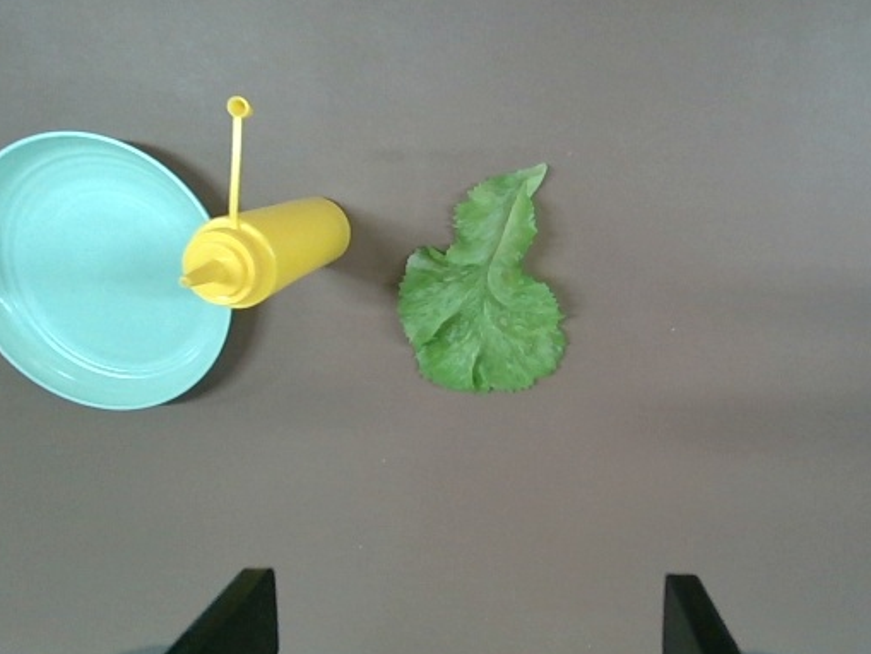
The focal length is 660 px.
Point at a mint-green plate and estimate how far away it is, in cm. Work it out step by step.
Pixel: (82, 225)
Endpoints: (99, 136), (99, 406)
Span in the image = 406 - 136 = 270 px
True span: about 19.7 cm
Distance = focal length * true span / span in the image = 660 * 19.7 / 270 = 48.2 cm
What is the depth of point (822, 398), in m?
0.489
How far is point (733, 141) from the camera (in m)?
0.441
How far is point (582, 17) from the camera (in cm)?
42.3
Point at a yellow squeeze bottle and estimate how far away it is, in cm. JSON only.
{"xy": [243, 257], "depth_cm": 33.0}
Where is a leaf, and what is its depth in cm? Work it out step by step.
Pixel: (483, 322)
Endpoints: (468, 197), (489, 389)
Span in the image = sqrt((489 - 468)^2 + (389 - 197)^2) = 193 px
True span: about 14.1 cm
Distance = focal length * true span / span in the image = 660 * 14.1 / 193 = 48.2 cm
